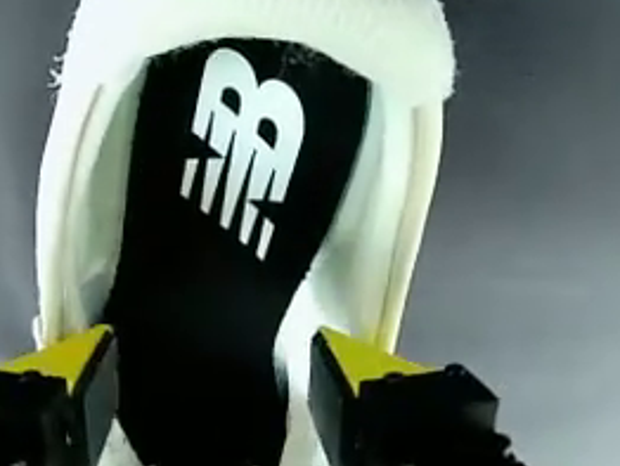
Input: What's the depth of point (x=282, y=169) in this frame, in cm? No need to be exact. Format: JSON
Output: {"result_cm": 13}
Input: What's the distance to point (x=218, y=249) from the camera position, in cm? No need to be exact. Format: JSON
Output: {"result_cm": 14}
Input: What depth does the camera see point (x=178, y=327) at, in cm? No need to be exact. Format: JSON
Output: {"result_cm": 14}
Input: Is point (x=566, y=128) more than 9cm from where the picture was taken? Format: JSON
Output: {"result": true}
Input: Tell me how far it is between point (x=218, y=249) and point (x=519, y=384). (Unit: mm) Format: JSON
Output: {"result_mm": 229}
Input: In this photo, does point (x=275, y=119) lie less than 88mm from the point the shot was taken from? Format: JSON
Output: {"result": false}
